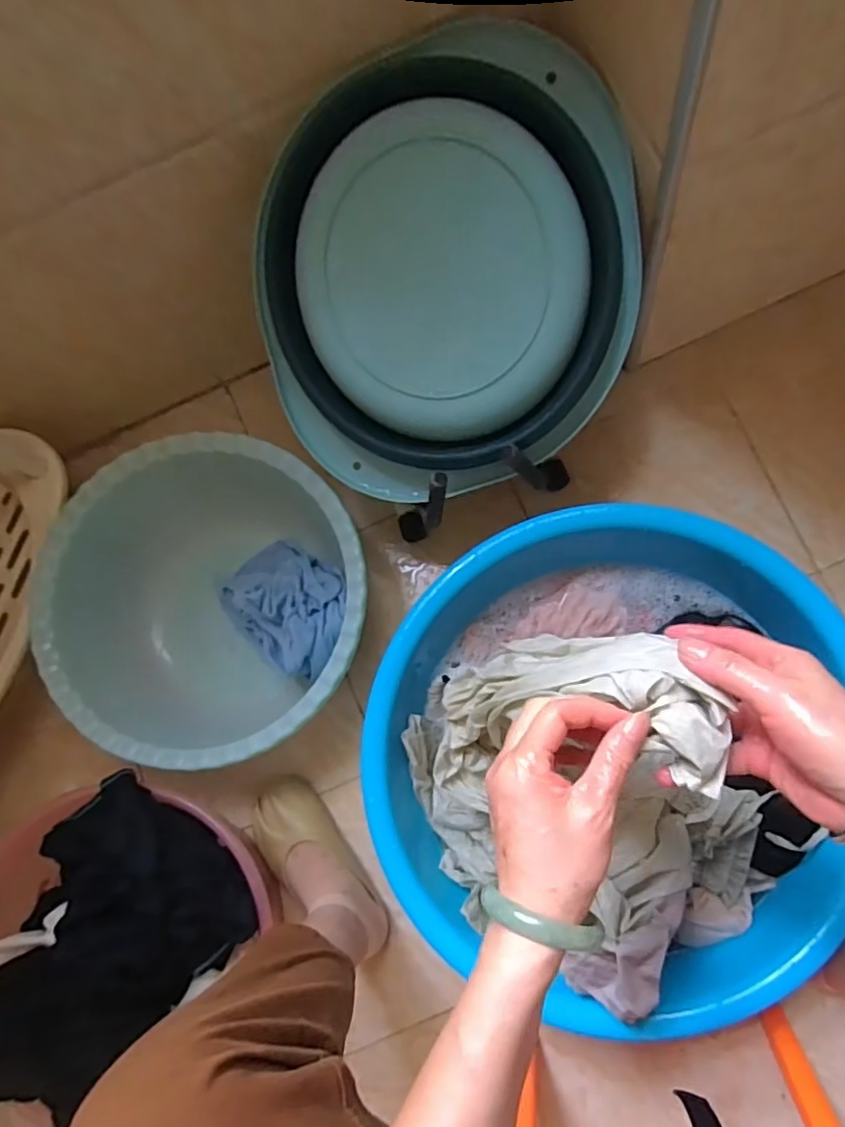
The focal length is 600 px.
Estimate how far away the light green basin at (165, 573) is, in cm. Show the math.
Opposite edges: (29, 601), (366, 601)
Real span ≈ 40.9 cm
Span in the image = 366 - 29 = 337 px
Distance from the camera = focal length · real span / span in the image = 600 · 40.9 / 337 = 72.8 cm
